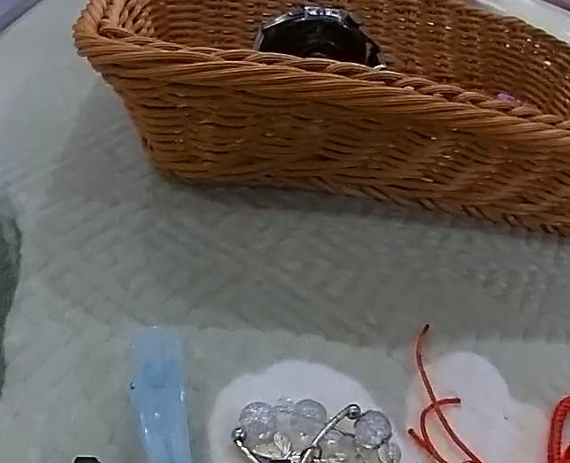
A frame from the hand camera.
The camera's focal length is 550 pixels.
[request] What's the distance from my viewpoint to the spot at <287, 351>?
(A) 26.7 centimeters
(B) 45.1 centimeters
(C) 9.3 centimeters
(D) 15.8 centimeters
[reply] D
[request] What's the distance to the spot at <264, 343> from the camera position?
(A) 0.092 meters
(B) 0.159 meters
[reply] B
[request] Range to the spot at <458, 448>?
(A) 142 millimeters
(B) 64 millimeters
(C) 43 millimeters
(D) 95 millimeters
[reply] A
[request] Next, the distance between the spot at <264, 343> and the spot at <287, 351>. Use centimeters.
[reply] 0.7 centimeters.
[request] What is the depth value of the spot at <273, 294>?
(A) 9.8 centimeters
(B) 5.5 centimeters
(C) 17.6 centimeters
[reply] C
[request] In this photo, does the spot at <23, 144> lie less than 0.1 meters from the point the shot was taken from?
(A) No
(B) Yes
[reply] A
